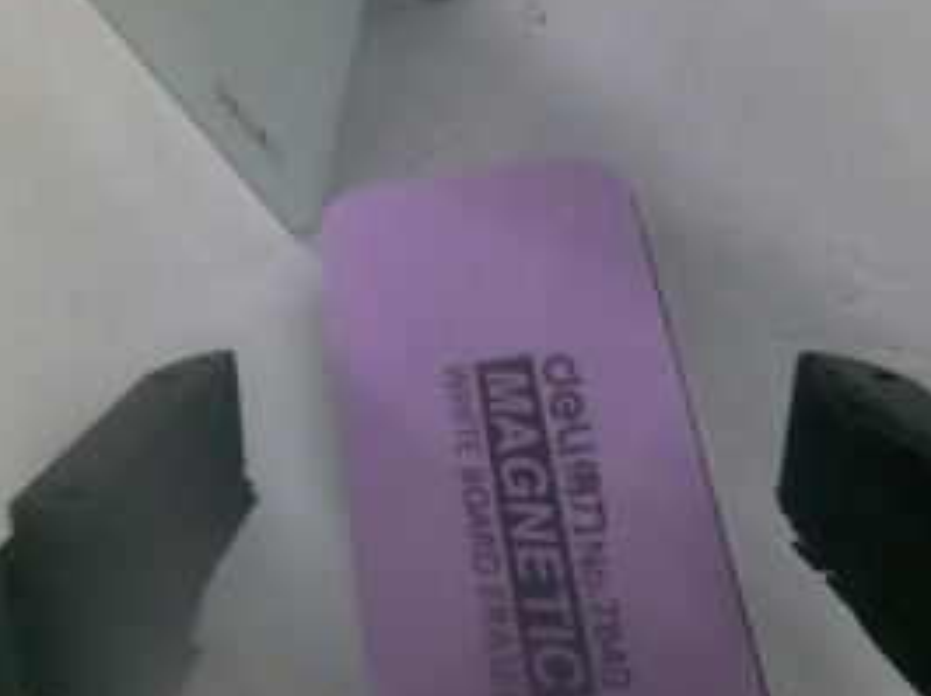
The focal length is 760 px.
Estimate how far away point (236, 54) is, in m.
0.134
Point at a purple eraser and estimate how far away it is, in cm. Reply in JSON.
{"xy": [558, 645], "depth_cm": 9.8}
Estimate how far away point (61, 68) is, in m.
0.164
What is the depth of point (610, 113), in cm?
15.6
